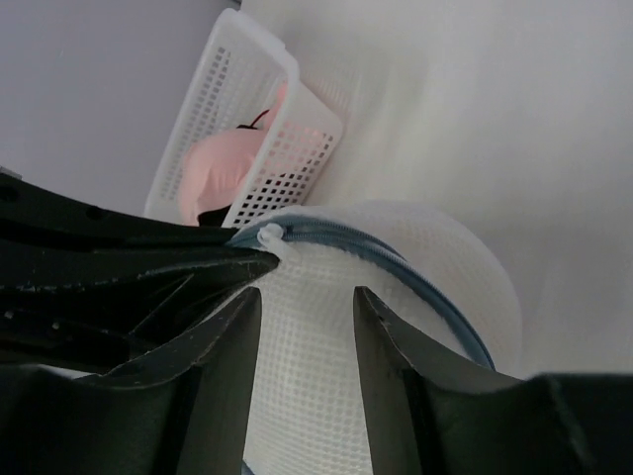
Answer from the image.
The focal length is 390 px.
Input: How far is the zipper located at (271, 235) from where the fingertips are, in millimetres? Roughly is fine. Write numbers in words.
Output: thirty-eight millimetres
